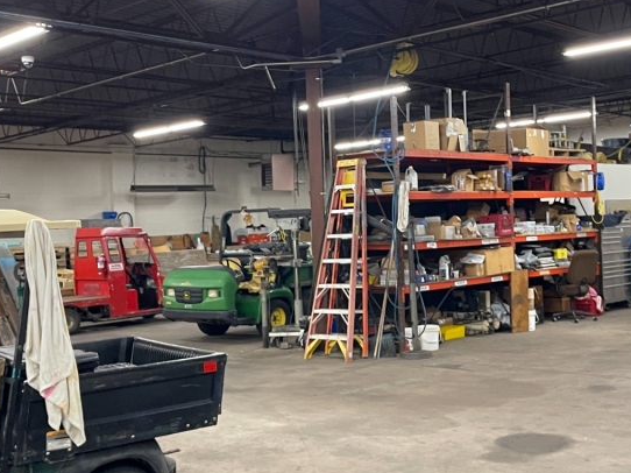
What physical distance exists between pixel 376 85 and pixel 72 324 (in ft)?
28.0

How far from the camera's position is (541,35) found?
53.4 feet

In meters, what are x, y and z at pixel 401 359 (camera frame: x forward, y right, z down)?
(9.68, 1.10, 1.57)

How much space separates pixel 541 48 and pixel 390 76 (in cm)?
395

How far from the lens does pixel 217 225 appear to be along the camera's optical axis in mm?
27321

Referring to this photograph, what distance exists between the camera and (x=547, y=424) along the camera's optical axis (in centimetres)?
621

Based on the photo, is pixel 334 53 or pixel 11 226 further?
pixel 334 53

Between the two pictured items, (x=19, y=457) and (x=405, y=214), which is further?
(x=405, y=214)

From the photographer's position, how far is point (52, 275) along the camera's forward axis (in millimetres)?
3771

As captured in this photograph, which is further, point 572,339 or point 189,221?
point 189,221

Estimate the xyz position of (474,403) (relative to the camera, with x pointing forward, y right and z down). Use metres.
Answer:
(7.07, 1.50, 1.57)

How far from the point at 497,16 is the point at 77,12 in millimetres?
7503

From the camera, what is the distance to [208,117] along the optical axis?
2256 centimetres

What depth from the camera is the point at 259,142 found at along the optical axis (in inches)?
1226

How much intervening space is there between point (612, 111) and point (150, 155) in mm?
16086

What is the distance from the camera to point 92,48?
16.1 metres

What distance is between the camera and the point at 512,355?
9552 mm

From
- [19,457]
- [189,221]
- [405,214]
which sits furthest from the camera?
[189,221]

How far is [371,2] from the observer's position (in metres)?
14.0

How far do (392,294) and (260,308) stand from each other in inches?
83.7

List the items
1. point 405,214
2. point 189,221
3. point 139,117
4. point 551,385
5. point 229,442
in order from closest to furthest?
point 229,442 → point 551,385 → point 405,214 → point 139,117 → point 189,221

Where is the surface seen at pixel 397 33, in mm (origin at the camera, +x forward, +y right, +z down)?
(13368, 1466, -3610)

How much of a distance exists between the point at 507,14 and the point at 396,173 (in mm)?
3380
